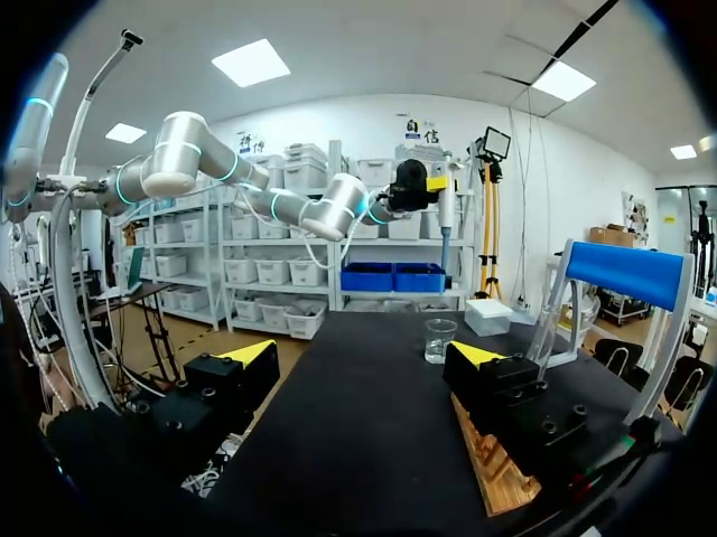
What's the z-distance of point (449, 79) from the camera, in metres?
=> 1.79
With point (316, 411) as zero, what's the depth of point (555, 173), in metres?
=> 1.79
I want to know how far point (221, 311) is from point (205, 291). I need it in metres.
=> 0.45
Of point (299, 338) and point (205, 291), which one is farther from the camera?
=> point (205, 291)
How far away from the viewer does point (204, 331) sit, in metres?
=> 2.06
What is the Euclidean distance between point (555, 173) and point (316, 411), in metres?
=> 3.36
How far is point (221, 311) from me, looking through this camera, in metres?
=> 2.31
